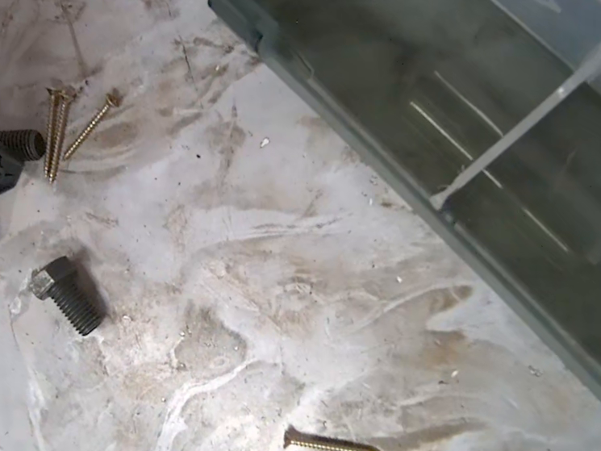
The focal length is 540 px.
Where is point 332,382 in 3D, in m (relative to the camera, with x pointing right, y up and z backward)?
(0.013, -0.063, -0.226)

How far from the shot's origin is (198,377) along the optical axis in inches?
9.43

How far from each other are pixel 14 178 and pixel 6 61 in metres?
0.057

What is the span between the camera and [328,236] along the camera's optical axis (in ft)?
0.745

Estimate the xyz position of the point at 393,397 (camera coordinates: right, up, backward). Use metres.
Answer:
(0.037, -0.066, -0.220)

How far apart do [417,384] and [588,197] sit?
0.284 feet

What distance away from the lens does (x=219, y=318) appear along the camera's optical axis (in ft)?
0.779

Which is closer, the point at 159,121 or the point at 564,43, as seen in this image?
the point at 564,43

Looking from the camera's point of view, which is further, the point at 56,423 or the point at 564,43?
the point at 56,423

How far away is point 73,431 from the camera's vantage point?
255 millimetres

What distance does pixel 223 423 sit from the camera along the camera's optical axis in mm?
236

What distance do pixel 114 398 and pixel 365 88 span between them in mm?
173

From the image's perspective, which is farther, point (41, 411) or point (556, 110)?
point (41, 411)

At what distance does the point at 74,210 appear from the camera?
0.255 m

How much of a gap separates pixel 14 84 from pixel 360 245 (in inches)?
7.23

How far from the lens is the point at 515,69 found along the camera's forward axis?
21.2 centimetres

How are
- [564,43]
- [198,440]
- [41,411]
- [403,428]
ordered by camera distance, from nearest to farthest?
[564,43], [403,428], [198,440], [41,411]

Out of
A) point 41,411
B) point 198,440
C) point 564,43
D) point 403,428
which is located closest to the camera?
point 564,43

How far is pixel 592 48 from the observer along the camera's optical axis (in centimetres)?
18.1

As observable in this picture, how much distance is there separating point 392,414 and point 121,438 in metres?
0.131

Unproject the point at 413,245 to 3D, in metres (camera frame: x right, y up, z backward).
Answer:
(0.043, -0.009, -0.219)

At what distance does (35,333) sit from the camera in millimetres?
261

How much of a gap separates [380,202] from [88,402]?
0.166 metres
